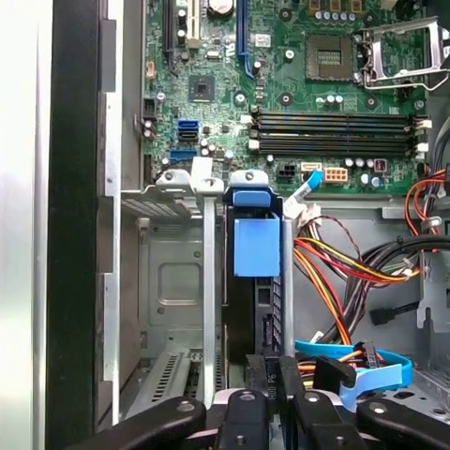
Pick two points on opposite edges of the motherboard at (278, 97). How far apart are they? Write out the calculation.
Physical size ≈ 24.5 cm
Edges: (144, 97), (425, 97)
Size in pixels = 425 − 144 = 281 px
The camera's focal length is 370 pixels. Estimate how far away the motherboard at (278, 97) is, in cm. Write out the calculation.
Distance = focal length × physical size ÷ size in pixels = 370 × 24.5 ÷ 281 = 32.3 cm
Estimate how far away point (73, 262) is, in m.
0.148
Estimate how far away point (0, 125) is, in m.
0.321
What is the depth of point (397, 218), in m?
0.330
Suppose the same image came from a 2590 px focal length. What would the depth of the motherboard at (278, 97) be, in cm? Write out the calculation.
Distance = focal length × physical size ÷ size in pixels = 2590 × 24.5 ÷ 281 = 225.8 cm
